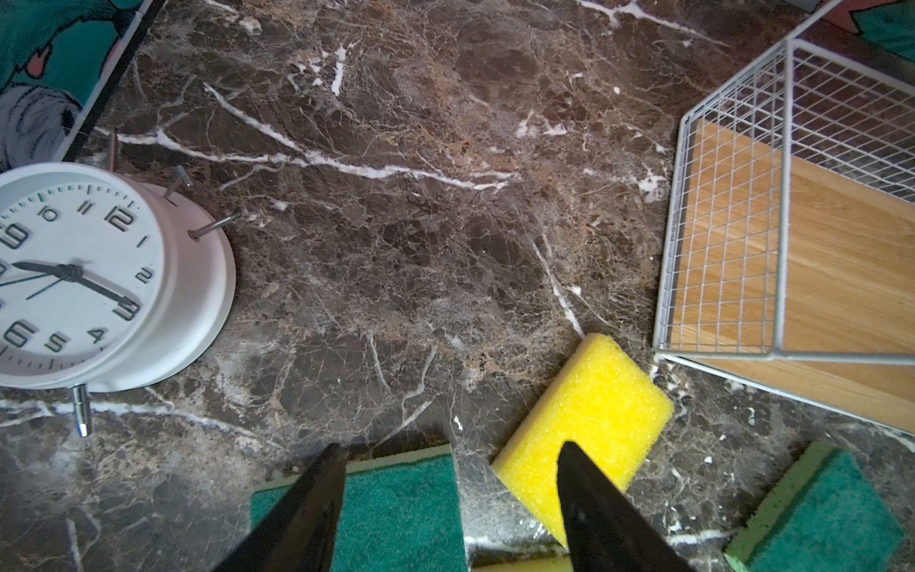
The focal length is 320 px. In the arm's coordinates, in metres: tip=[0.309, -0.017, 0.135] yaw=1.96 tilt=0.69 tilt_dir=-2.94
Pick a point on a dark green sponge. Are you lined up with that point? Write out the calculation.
Dark green sponge: pixel (395, 505)
Going straight down, the gripper lands at: (415, 399)
Gap right in the image ~ -0.011 m
Gap up in the image ~ -0.052 m
Image right, in the arm's axes = (cos(yaw), sin(yaw)) = (cos(1.96), sin(1.96)) = (-0.379, 0.925)
Image up, in the arm's axes = (-sin(yaw), cos(yaw)) = (-0.925, -0.379)
Move = gap right * image right + gap up * image up = -0.011 * (-0.379, 0.925) + (-0.052) * (-0.925, -0.379) = (0.052, 0.010) m
New position = tip + move = (0.309, -0.017) + (0.052, 0.010) = (0.361, -0.007) m
Length of the move = sqrt(0.052**2 + 0.010**2) = 0.053 m
Lined up (within 0.02 m)? 0.053 >= 0.02, so no
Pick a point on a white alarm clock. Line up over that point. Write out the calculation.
White alarm clock: pixel (88, 278)
Going straight down, the gripper lands at: (415, 399)
Gap right in the image ~ -0.168 m
Gap up in the image ~ 0.064 m
Image right, in the arm's axes = (cos(yaw), sin(yaw)) = (cos(1.96), sin(1.96)) = (-0.379, 0.925)
Image up, in the arm's axes = (-sin(yaw), cos(yaw)) = (-0.925, -0.379)
Move = gap right * image right + gap up * image up = -0.168 * (-0.379, 0.925) + 0.064 * (-0.925, -0.379) = (0.004, -0.180) m
New position = tip + move = (0.309, -0.017) + (0.004, -0.180) = (0.313, -0.197) m
Length of the move = sqrt(0.004**2 + (-0.180)**2) = 0.180 m
Lined up already (within 0.02 m)? 0.180 >= 0.02, so no
